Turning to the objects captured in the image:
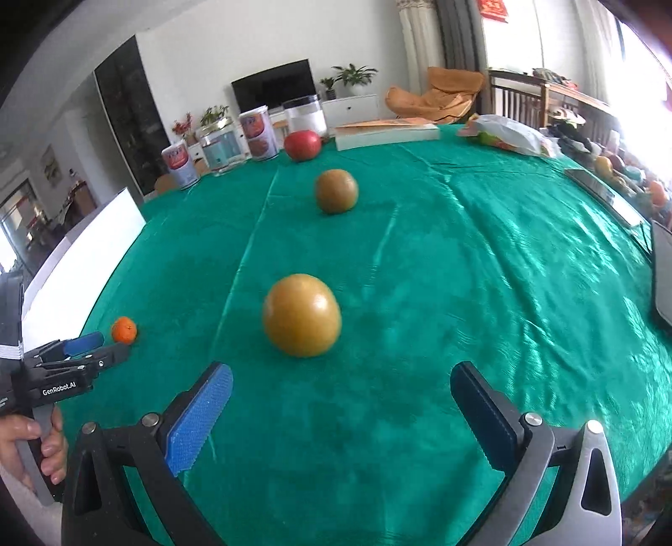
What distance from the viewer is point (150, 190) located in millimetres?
2595

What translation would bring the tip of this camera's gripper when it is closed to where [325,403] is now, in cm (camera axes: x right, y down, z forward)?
(-0.9, 3.0, 1.0)

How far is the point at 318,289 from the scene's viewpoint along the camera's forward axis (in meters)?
0.142

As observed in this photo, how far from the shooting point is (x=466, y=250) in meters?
0.202

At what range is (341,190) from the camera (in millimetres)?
255

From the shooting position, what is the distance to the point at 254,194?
37.1 cm

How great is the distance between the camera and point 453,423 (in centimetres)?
11.6

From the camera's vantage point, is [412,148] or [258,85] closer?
[412,148]

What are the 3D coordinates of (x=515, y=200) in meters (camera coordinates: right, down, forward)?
(0.209, -0.105, 0.242)

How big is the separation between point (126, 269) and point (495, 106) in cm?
257.9

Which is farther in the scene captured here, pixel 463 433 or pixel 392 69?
pixel 392 69

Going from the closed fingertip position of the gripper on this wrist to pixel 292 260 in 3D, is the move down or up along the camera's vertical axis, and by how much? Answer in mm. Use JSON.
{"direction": "up", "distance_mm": 62}

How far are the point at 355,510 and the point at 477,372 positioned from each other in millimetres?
91

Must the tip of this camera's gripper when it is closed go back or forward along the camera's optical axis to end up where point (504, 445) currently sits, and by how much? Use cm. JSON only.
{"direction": "back", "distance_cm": 7.2}

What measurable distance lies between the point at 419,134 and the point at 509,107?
1.955m

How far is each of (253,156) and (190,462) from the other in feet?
1.898

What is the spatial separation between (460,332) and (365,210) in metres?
0.171

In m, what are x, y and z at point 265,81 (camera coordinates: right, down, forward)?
(-0.796, -2.212, 2.020)

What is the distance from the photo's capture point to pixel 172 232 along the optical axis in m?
0.356

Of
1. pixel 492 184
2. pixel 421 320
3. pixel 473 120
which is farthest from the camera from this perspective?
pixel 473 120

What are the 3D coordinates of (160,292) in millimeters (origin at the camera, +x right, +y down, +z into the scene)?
(-210, 4, 250)

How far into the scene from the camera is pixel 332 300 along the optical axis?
0.147 meters

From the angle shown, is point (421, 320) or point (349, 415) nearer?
point (349, 415)

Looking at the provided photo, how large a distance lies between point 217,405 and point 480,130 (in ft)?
1.752

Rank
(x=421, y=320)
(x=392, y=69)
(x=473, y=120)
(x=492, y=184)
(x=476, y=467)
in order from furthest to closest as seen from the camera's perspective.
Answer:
1. (x=392, y=69)
2. (x=473, y=120)
3. (x=492, y=184)
4. (x=421, y=320)
5. (x=476, y=467)

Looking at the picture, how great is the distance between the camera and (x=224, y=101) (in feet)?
6.977

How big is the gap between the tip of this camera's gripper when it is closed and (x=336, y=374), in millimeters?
28
